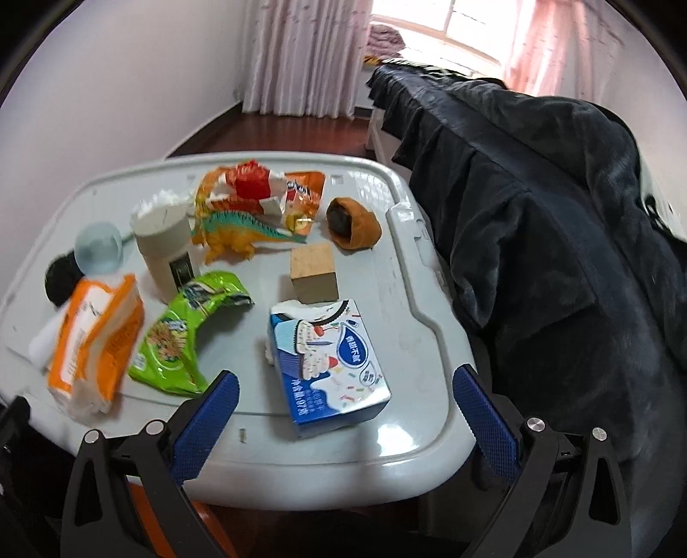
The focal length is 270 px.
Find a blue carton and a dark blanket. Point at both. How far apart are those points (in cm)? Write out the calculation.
Blue carton: at (325, 361), depth: about 14.3 cm
Dark blanket: at (571, 289), depth: about 14.1 cm
Gap in the image plane: about 17.9 cm
Depth gap = 14.3 - 14.1 = 0.2 cm
Distance = sqrt(gap in the image plane^2 + depth gap^2) = sqrt(17.9^2 + 0.2^2) = 17.9 cm
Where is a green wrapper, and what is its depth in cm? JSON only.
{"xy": [165, 363], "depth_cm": 15.1}
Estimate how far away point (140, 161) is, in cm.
70.2
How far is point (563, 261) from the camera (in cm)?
15.0
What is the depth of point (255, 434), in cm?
15.7
